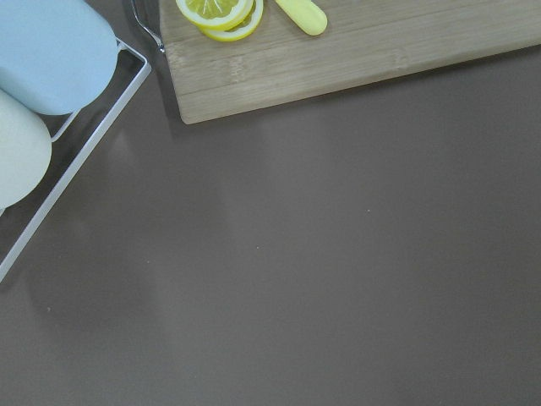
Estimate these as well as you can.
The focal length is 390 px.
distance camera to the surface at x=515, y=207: 342 mm.
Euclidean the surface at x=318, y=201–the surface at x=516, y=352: 215 mm.
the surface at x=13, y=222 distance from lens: 322 mm.
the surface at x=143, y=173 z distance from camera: 332 mm.
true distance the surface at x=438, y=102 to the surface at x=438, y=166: 56 mm.
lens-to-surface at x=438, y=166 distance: 341 mm.
